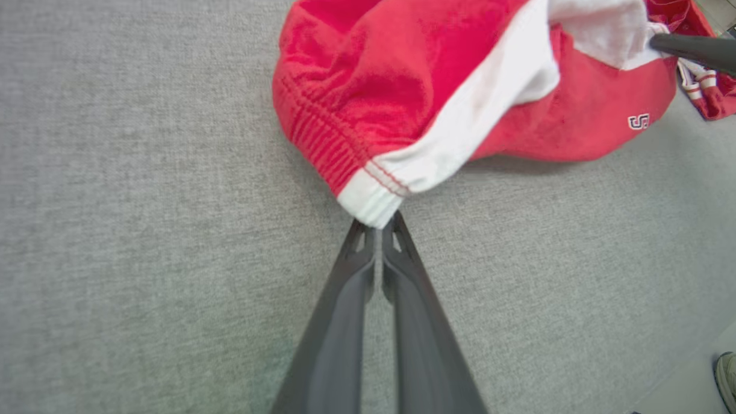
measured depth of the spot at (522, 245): 0.15 m
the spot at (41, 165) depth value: 0.09 m
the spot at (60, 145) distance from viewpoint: 0.10 m
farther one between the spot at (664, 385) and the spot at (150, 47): the spot at (664, 385)
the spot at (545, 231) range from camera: 0.16 m
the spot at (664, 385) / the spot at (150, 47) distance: 0.32 m
